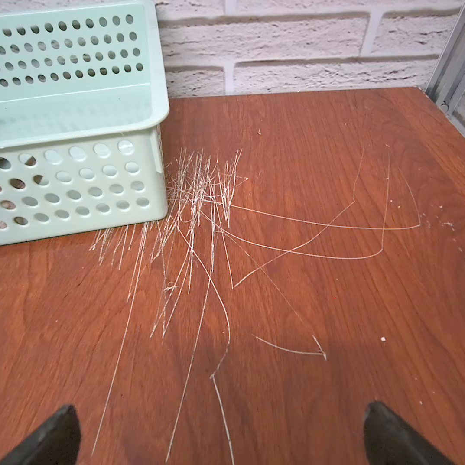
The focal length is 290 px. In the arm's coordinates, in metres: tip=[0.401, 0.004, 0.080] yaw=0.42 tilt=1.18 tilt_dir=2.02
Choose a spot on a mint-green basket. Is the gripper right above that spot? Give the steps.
Mint-green basket: at (49, 83)
Where the gripper would land: (234, 459)
Offset right in the image ≈ -0.224 m
Offset up in the image ≈ 0.355 m
Image right, in the arm's axes = (cos(yaw), sin(yaw)) = (cos(0.42), sin(0.42)) = (0.913, 0.408)
Image up, in the arm's axes = (-sin(yaw), cos(yaw)) = (-0.408, 0.913)
Move = offset right × image right + offset up × image up = -0.224 × (0.913, 0.408) + 0.355 × (-0.408, 0.913) = (-0.349, 0.233) m
Target = tip + move = (0.401, 0.004) + (-0.349, 0.233) = (0.052, 0.237) m
Distance to move = √((-0.349)² + 0.233²) = 0.420 m
Lined up (within 0.02 m)? 0.420 ≥ 0.02, so no
